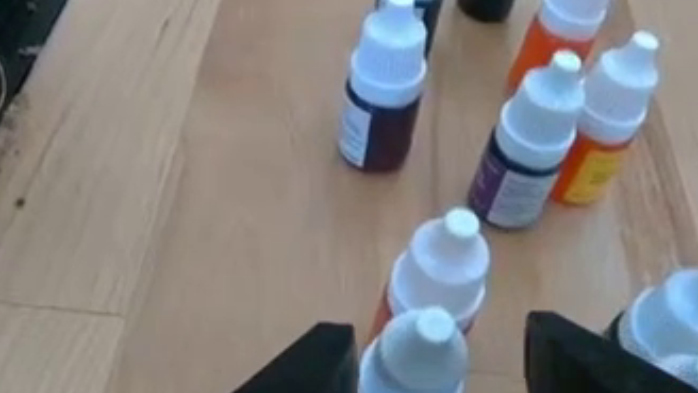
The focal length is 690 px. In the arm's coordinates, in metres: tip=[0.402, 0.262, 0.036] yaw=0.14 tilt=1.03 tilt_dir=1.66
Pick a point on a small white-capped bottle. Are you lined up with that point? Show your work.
Small white-capped bottle: at (441, 268)
Where the gripper would land if it went straight down: (442, 336)
Gap right in the image ≈ 0.000 m
Gap up in the image ≈ 0.013 m
Image right, in the arm's axes = (cos(yaw), sin(yaw)) = (cos(0.14), sin(0.14)) = (0.990, 0.140)
Image up, in the arm's axes = (-sin(yaw), cos(yaw)) = (-0.140, 0.990)
Move = gap right × image right + gap up × image up = 0.000 × (0.990, 0.140) + 0.013 × (-0.140, 0.990) = (-0.002, 0.013) m
New position = tip + move = (0.402, 0.262) + (-0.002, 0.013) = (0.400, 0.275) m
Distance to move = √((-0.002)² + 0.013²) = 0.013 m
Lined up (within 0.02 m)? 0.013 < 0.02, so yes
